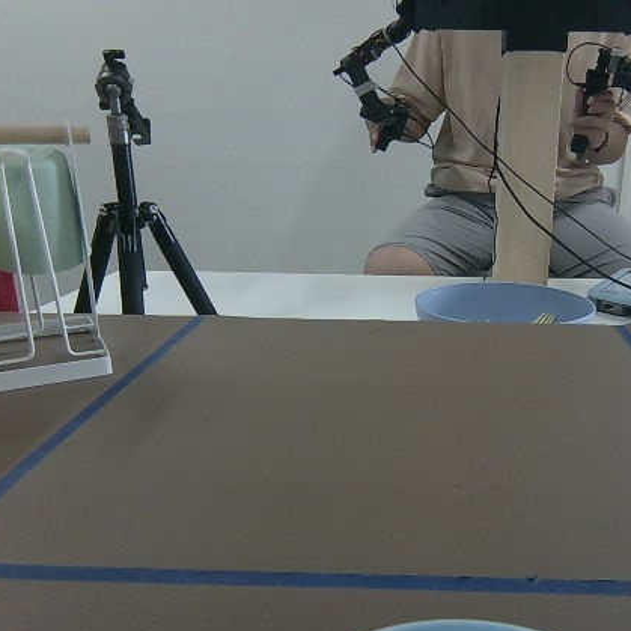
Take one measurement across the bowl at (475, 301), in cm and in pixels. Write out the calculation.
True size ~ 19.5 cm
Opposite edges: (416, 302), (589, 302)
Apparent size = 589 - 416 = 173 px
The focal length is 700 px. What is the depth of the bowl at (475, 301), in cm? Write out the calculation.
Depth = focal length * true size / apparent size = 700 * 19.5 / 173 = 78.9 cm
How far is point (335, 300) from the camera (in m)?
1.15
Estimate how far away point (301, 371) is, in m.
0.54
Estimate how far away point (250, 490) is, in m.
0.37
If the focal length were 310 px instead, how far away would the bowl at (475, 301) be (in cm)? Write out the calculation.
Depth = focal length * true size / apparent size = 310 * 19.5 / 173 = 34.9 cm
